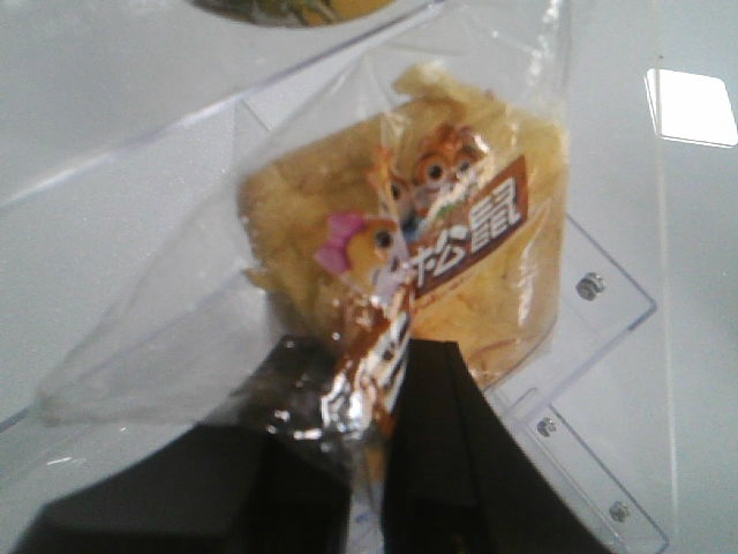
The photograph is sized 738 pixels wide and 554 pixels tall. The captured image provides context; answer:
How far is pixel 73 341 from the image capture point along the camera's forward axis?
0.270m

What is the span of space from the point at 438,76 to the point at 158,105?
0.247 m

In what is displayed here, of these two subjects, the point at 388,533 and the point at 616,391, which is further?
the point at 616,391

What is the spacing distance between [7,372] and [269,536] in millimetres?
241

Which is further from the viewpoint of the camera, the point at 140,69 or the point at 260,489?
the point at 140,69

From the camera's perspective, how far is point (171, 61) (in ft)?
1.166

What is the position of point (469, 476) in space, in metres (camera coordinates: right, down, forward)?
(0.013, 0.030, 0.075)

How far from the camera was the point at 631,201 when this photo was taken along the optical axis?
0.356 m

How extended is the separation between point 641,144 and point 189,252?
0.296m

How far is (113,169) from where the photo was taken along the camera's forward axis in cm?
31.6

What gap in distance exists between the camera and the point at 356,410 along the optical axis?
0.088m

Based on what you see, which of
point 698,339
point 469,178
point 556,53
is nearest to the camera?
point 469,178

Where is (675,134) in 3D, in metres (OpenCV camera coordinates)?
(0.207, -0.079, 0.388)

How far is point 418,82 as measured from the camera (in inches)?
5.67

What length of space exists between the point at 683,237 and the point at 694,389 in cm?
9.6

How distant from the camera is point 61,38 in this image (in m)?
0.353

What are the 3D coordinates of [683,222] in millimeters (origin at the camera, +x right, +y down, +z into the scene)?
(195, -18, 354)

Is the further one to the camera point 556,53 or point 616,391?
point 556,53

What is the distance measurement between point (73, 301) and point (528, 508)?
10.45 inches

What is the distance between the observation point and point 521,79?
392 mm

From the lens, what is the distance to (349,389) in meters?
0.089

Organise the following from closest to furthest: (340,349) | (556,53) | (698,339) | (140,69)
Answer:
(340,349)
(698,339)
(140,69)
(556,53)

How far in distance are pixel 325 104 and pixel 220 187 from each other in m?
0.087
